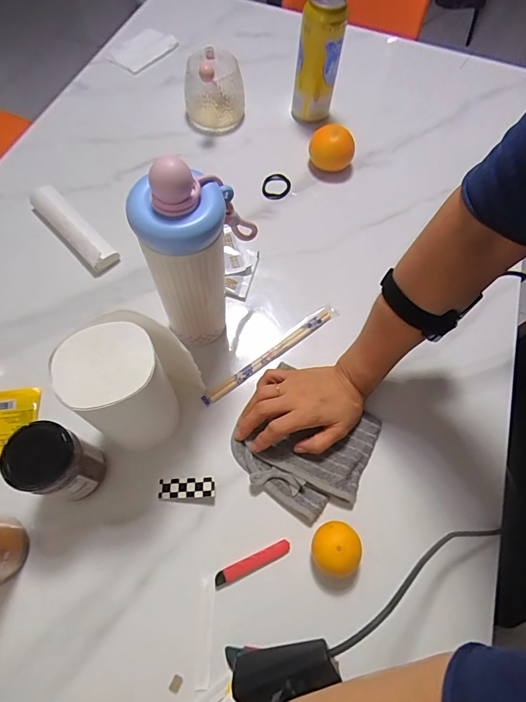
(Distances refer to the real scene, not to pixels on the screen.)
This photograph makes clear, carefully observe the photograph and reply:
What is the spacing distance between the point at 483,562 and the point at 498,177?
375 mm

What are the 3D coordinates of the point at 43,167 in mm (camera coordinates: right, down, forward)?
(-374, -311, 685)

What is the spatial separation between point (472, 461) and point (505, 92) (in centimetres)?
69.2

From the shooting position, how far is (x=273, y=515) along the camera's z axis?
1.395ft

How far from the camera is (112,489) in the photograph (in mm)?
427

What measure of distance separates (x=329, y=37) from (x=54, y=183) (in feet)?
1.650

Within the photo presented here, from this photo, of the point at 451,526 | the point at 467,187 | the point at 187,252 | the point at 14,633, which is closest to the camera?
the point at 467,187

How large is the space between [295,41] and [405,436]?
2.968ft

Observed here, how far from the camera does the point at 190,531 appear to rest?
415 millimetres

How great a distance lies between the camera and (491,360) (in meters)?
0.515

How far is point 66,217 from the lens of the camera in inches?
21.49

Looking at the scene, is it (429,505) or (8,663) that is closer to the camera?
(8,663)

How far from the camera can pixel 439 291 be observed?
0.346 m

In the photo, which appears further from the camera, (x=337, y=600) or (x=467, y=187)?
(x=337, y=600)

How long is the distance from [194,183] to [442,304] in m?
0.237

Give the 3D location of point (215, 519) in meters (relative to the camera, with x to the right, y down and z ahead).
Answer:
(-0.050, 0.176, 0.421)

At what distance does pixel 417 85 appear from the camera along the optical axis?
1.278 m

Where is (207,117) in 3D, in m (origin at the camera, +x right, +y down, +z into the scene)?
(-0.091, -0.381, 0.656)

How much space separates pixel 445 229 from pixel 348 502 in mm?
285

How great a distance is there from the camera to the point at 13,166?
2.170 feet

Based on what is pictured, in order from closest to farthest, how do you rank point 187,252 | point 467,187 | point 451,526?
1. point 467,187
2. point 187,252
3. point 451,526

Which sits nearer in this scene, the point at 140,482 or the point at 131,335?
the point at 131,335

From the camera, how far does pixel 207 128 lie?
67.0cm
